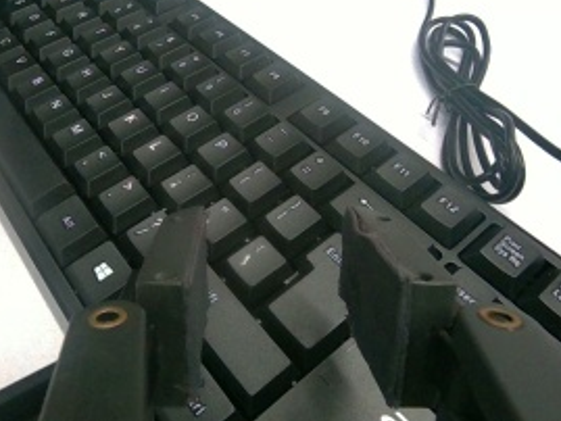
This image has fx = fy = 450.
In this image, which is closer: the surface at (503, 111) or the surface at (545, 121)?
surface at (503, 111)
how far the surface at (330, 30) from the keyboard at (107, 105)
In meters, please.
0.131
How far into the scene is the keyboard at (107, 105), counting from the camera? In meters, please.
0.174
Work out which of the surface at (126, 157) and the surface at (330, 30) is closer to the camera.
surface at (126, 157)
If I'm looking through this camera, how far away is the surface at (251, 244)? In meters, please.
0.139
